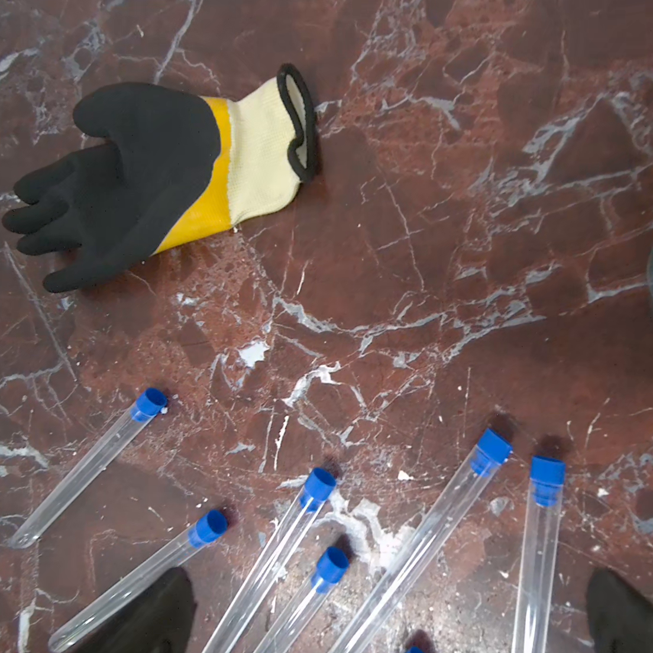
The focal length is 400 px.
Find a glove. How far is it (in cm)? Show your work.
Location: (200, 164)
Edge pixels: (125, 83), (190, 241)
Apparent size = √((190 − 125)² + (241 − 83)²) = 171 px
Actual size ≈ 11.0 cm
Distance = focal length × actual size ÷ apparent size = 400 × 11.0 ÷ 171 = 25.7 cm
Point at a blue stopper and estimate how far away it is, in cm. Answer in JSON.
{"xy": [212, 523], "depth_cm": 24.3}
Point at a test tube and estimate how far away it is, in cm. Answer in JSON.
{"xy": [491, 449], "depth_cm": 19.6}
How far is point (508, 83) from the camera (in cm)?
21.9
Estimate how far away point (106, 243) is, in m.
0.26
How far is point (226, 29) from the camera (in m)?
0.28
